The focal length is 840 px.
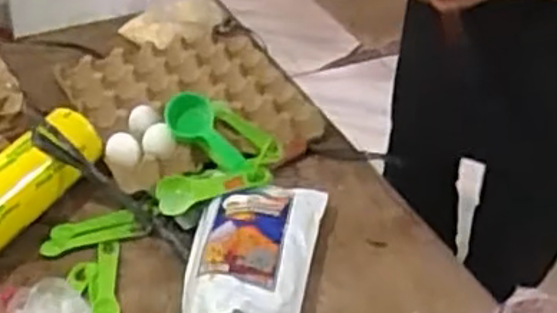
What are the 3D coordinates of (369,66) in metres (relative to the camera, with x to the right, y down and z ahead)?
(0.241, -0.241, 2.298)

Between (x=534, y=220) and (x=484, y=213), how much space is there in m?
0.089

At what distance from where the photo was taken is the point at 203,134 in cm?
102.2

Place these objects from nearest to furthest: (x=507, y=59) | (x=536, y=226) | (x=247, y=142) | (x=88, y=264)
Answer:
(x=88, y=264) → (x=247, y=142) → (x=507, y=59) → (x=536, y=226)

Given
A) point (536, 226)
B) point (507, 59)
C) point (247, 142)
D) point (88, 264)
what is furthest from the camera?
point (536, 226)

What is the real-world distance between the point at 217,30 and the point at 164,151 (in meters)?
0.286

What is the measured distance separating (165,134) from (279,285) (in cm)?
27.2

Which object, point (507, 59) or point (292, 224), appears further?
point (507, 59)

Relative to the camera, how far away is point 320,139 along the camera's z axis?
1120mm

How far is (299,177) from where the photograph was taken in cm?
108.4

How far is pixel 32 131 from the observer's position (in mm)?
972

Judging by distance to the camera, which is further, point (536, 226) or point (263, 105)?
point (536, 226)

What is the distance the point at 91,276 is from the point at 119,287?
0.040m

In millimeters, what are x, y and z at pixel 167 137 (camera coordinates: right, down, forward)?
(-138, -24, 1040)

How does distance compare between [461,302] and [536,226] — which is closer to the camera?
[461,302]

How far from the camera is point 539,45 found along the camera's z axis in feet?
4.228

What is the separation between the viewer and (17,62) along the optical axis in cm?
119.1

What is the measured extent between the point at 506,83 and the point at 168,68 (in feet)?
1.754

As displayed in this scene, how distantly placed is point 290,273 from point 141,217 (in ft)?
0.662

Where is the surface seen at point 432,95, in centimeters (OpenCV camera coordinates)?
(24.2, -9.8, 137.5)

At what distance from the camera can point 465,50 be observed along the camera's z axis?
1304 mm

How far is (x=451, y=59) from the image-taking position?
132.0 centimetres

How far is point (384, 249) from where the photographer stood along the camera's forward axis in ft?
3.285
